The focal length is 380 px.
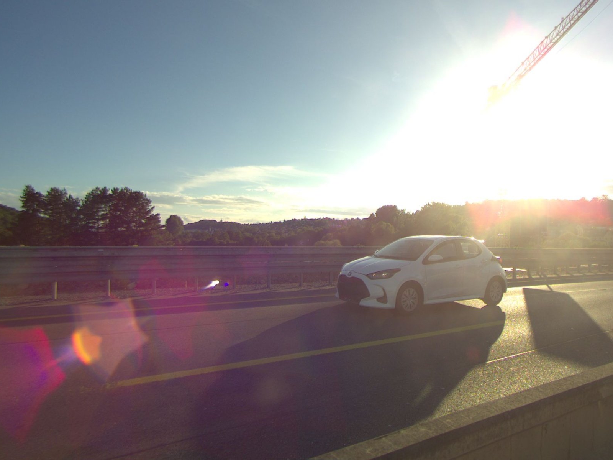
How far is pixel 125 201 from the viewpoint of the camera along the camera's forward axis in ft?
255

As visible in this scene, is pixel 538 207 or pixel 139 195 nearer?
pixel 538 207

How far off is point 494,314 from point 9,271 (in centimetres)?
963

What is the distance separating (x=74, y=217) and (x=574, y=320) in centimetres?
8649

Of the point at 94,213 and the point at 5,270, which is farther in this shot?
the point at 94,213

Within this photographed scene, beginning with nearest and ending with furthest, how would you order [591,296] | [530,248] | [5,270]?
[5,270] < [591,296] < [530,248]

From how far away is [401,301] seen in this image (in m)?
7.24

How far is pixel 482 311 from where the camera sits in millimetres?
7177

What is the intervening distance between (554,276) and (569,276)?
806 mm

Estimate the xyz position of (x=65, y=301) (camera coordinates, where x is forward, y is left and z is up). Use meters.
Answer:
(7.68, 4.81, -1.38)

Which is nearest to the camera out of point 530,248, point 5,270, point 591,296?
point 5,270

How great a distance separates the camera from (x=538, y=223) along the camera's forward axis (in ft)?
54.9

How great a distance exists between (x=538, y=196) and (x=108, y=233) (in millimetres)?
76344

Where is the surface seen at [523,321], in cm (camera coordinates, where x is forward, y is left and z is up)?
(629, -368, -149)

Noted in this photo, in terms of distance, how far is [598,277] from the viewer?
13.7 metres

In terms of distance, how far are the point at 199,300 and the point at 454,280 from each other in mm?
5254

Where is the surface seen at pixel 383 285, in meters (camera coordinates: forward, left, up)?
(7.46, -1.54, -1.07)

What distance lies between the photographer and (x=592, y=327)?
6.08 meters

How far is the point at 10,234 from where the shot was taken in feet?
247

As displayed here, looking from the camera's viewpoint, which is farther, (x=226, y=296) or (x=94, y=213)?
(x=94, y=213)

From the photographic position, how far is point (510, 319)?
6.56 metres

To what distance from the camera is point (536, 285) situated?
35.9ft

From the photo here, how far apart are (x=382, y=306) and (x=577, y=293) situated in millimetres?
6029
